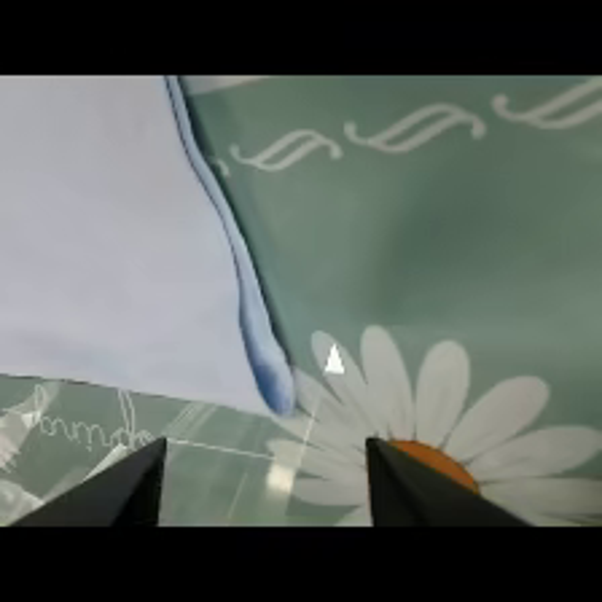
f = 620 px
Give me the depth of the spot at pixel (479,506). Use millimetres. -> Around 143 mm
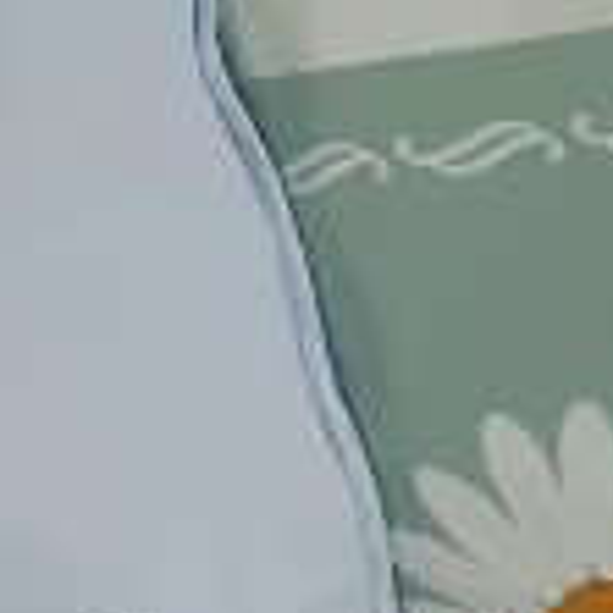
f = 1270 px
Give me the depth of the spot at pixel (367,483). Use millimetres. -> Around 290 mm
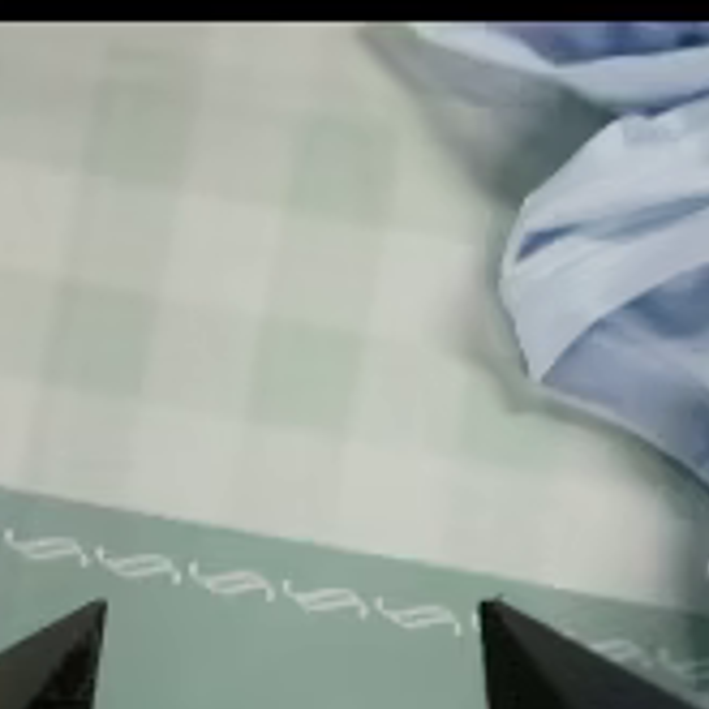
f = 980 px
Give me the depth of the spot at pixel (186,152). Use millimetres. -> Around 389 mm
